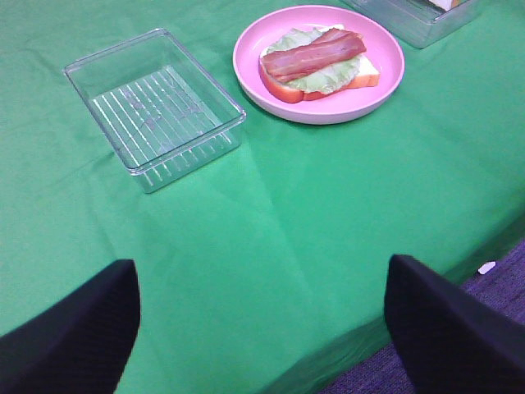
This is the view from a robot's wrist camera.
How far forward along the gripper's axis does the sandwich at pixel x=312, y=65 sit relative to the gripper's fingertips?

406 mm

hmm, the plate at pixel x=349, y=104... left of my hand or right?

right

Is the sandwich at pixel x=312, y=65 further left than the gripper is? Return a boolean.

false

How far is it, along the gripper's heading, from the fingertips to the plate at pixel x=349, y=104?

387 mm

